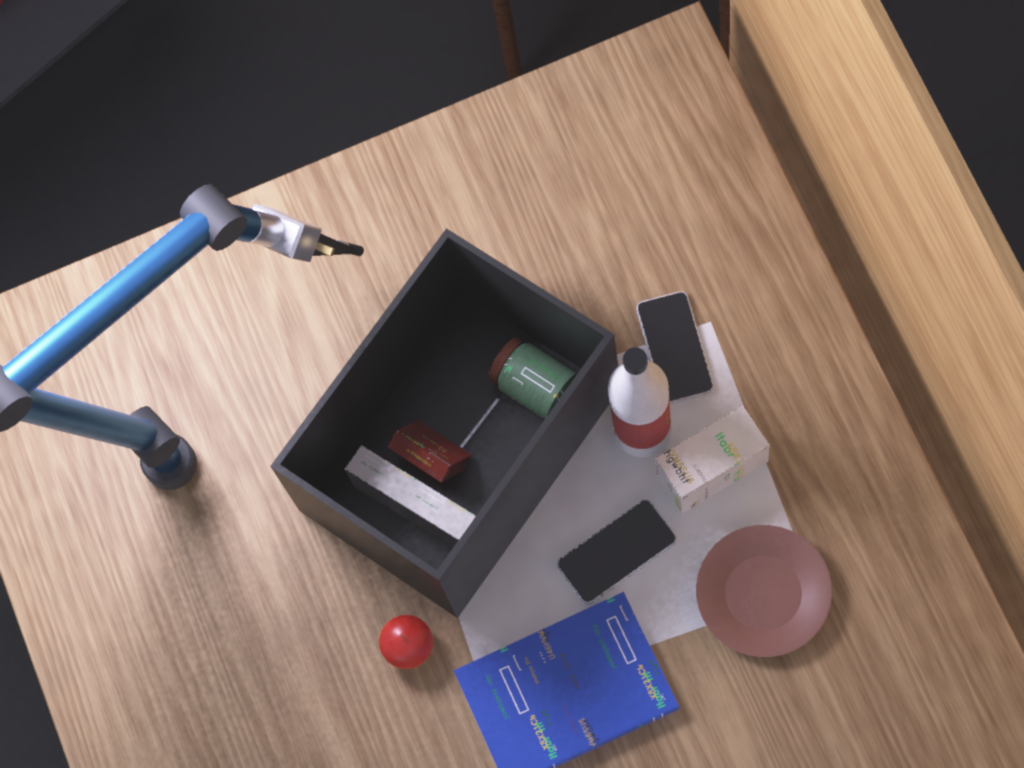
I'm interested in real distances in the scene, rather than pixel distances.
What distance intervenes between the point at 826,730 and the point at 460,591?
498mm

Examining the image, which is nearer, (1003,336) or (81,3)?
(1003,336)

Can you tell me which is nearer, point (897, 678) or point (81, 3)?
point (897, 678)

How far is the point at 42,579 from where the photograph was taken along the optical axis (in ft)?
10.524

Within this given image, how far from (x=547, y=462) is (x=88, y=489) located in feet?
2.084

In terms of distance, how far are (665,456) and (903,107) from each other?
59.8 cm

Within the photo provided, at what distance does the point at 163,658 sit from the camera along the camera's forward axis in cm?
316.1

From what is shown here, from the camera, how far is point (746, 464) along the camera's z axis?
312.2 cm

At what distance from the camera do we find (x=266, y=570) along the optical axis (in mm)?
3186

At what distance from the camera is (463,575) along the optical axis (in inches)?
119.54

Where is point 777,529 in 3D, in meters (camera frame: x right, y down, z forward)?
(0.345, 0.189, 3.126)

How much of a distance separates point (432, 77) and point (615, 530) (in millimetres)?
1457

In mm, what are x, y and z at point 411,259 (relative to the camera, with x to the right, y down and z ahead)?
(-138, -171, 3304)

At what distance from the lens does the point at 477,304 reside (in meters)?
3.272

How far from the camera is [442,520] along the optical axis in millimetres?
3093

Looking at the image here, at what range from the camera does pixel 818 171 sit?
10.970 ft

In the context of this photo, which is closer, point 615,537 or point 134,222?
point 615,537

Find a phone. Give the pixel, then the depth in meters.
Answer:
(616, 551), 3.145 meters
